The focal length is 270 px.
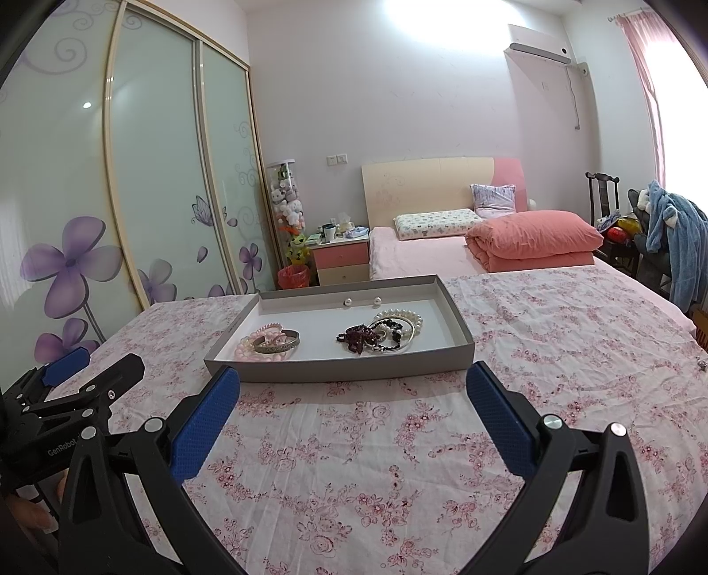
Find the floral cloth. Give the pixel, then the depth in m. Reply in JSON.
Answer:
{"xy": [553, 336], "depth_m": 0.283}

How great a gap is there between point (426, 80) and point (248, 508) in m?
2.656

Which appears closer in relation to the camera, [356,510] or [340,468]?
[356,510]

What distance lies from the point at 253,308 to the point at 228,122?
1.862m

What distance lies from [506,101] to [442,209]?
1.291m

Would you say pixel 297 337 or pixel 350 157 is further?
pixel 350 157

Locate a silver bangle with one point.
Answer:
[272, 343]

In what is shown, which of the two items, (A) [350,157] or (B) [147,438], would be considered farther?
(A) [350,157]

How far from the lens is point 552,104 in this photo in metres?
1.686

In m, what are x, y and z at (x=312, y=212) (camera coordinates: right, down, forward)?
(-0.365, -0.657, 2.330)

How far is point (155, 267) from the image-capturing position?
100.4cm

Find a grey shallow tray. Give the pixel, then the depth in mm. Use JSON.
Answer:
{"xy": [336, 370], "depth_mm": 280}

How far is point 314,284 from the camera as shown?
2.285 meters

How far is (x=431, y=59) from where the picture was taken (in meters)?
1.702

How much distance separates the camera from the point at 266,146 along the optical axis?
2.116m

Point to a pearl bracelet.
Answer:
(417, 320)

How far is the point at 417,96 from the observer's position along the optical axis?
1.871m

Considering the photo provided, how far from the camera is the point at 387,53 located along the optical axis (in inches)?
67.60

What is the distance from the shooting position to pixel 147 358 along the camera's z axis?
1.205 feet

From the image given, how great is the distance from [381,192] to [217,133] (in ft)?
4.475

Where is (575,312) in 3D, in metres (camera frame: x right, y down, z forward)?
(0.340, 0.039, 0.315)
